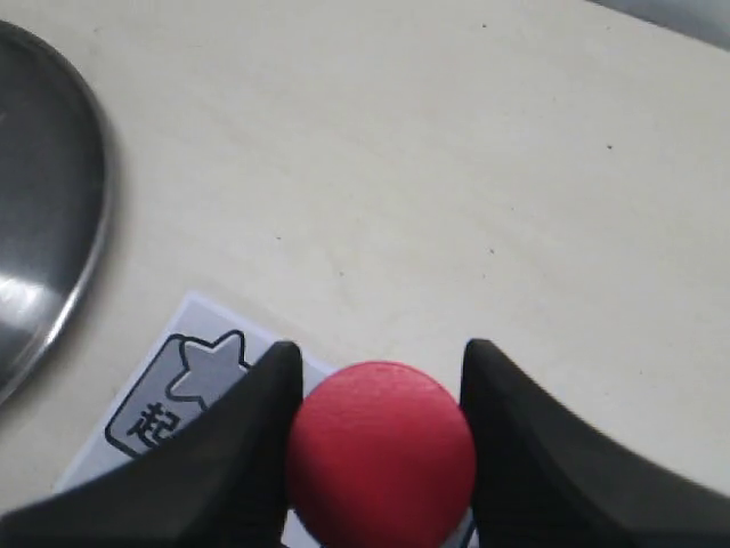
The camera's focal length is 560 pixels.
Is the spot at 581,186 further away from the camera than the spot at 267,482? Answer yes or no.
yes
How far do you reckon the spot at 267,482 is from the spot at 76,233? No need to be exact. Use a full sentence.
From the spot at 267,482 to the spot at 76,233 it is 21 cm.
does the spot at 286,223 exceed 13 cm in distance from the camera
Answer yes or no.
yes
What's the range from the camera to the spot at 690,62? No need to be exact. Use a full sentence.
The photo places the spot at 690,62 at a depth of 30 cm.
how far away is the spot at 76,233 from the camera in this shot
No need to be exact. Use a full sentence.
The distance between the camera and the spot at 76,233 comes out to 26 cm.
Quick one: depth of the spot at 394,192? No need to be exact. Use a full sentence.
The camera sees the spot at 394,192 at a depth of 27 cm.
